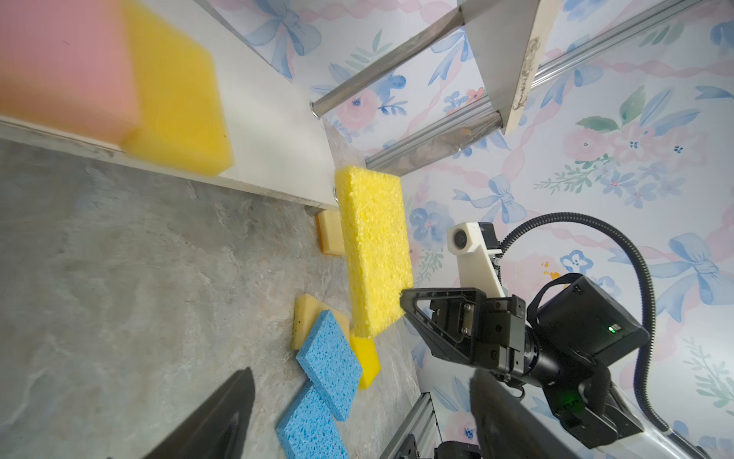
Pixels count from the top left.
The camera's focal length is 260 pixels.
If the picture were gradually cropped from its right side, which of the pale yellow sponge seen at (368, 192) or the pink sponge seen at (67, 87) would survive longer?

the pink sponge

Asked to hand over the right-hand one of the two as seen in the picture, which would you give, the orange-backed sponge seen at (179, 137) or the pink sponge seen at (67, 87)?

the orange-backed sponge

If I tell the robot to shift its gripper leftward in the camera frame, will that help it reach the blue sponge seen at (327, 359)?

yes

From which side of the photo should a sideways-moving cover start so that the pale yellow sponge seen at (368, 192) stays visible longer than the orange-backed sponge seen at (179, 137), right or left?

left

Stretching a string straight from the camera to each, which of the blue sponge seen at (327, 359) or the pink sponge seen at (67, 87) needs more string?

the blue sponge

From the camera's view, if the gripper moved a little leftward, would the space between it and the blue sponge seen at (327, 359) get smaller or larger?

smaller

